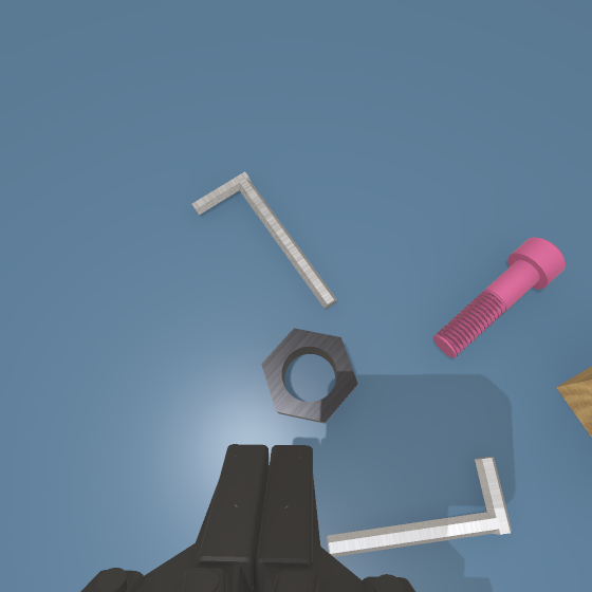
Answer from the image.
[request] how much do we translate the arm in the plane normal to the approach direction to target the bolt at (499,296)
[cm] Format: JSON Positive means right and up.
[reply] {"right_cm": 8.2, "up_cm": 1.6}
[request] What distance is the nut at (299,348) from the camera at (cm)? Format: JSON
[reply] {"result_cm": 18.3}
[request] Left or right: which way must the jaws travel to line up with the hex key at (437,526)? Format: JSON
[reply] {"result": "right"}
